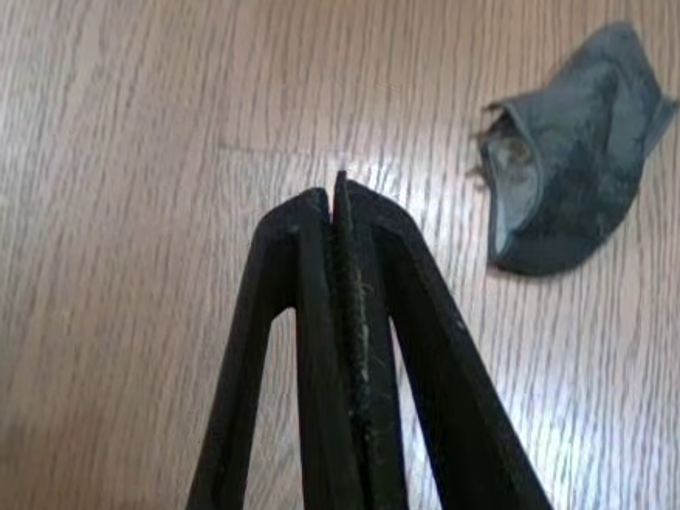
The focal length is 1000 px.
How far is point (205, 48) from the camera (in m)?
0.72
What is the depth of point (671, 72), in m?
0.70
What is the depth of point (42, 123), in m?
0.71
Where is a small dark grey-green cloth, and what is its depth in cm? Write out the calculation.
Pixel: (569, 138)
Endpoints: (490, 216), (664, 95)
Size in the image = √((664 − 490)² + (216 − 95)²) = 212 px
Real size ≈ 14.1 cm
Distance from the camera = focal length × real size / size in the image = 1000 × 14.1 / 212 = 66.5 cm
